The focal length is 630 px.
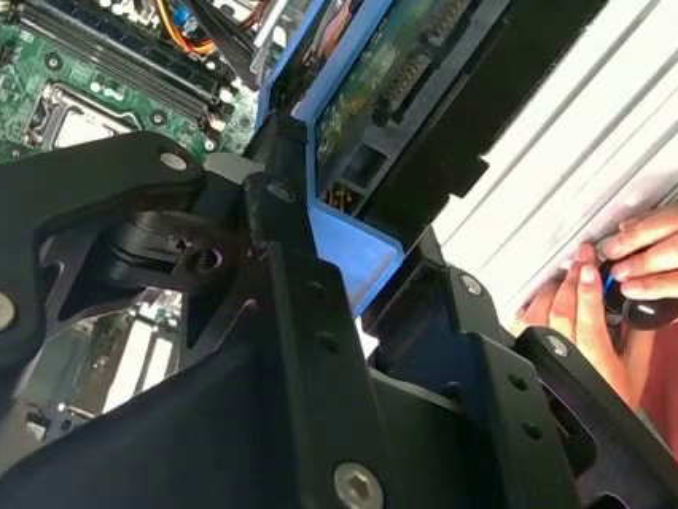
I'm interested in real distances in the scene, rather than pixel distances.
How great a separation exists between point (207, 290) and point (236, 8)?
10.66 inches

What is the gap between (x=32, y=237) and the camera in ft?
0.254

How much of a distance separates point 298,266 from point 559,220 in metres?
0.442

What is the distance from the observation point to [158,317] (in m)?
0.517

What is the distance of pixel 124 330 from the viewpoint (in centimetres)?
49.9

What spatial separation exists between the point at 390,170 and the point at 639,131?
15.76 inches

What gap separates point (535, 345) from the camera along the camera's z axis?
0.403 ft

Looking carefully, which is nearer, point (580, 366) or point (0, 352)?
point (0, 352)

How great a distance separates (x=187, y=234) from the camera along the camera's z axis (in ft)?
0.359

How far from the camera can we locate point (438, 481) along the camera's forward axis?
0.274ft

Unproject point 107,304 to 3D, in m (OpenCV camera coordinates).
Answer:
(-0.041, 0.009, 0.110)

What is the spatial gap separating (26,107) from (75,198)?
0.379m

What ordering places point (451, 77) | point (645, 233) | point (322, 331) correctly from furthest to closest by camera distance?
point (645, 233)
point (451, 77)
point (322, 331)

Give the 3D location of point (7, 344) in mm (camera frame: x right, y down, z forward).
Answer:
(-35, 9, 64)

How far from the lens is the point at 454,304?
0.406 feet

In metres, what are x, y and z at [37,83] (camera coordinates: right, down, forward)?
(-0.202, -0.114, 0.401)

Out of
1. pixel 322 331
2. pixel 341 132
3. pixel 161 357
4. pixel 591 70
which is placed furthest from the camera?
pixel 161 357

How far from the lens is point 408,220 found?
0.420 feet

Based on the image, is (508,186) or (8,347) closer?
(8,347)

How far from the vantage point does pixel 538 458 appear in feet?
0.280

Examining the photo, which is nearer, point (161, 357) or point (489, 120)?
point (489, 120)

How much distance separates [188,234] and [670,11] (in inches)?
16.41

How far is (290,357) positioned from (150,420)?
1.8 cm
